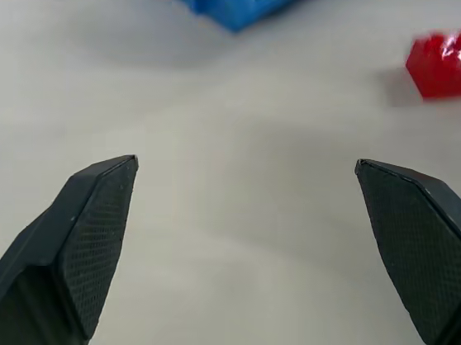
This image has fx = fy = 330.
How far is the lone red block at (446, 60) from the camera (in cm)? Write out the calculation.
Physical size ≈ 3.5 cm
Edge pixels: (444, 34), (451, 98)
Apparent size = √((451 − 444)² + (98 − 34)²) = 64 px
Depth = focal length × physical size / apparent size = 330 × 3.5 / 64 = 18.0 cm
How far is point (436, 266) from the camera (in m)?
0.065
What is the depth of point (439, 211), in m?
0.066
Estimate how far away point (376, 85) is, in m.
0.185
